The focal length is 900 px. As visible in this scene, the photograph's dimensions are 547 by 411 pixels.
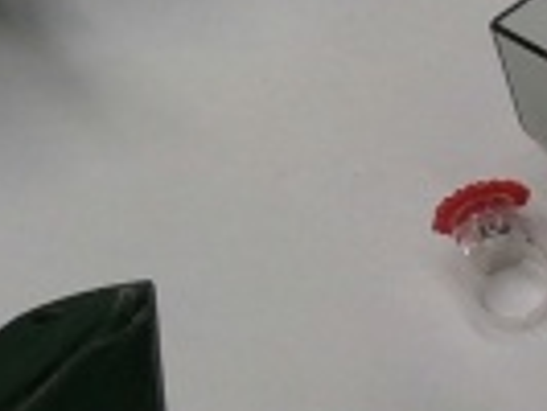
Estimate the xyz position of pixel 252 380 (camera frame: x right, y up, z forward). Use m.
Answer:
(-0.004, -0.041, 0.215)

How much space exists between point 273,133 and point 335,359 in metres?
0.086

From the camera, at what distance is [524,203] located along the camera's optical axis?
20.5cm

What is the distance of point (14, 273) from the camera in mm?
276

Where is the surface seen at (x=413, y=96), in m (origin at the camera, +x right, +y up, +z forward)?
(0.041, 0.032, 0.258)

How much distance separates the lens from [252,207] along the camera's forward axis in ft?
0.834

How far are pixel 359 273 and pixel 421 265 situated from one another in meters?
0.016

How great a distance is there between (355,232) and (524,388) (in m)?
0.067

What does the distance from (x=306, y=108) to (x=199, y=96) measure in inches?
1.63

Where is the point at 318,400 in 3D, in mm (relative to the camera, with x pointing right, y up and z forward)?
(11, -44, 203)

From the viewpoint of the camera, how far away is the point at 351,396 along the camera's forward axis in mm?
200

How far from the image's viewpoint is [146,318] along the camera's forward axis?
8.2cm

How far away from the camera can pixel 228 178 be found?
267 millimetres

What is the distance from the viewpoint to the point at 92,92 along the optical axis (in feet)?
1.063

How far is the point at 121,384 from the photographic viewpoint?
0.255 feet

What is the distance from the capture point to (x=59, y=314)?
8.0 centimetres
